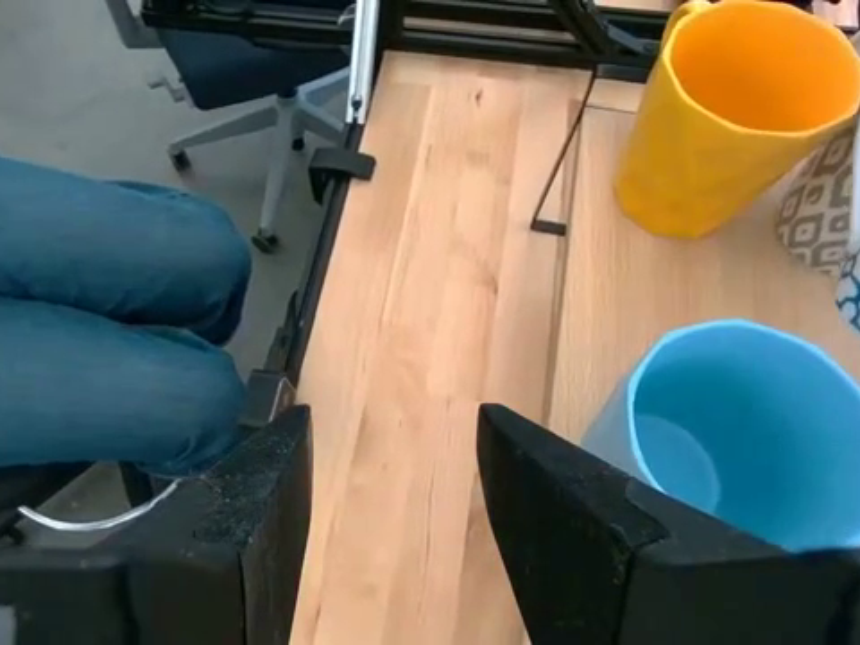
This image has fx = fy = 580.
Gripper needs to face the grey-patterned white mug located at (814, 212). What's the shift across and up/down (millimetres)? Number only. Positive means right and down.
+228, -9
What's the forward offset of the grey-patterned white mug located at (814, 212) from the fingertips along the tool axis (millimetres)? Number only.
198
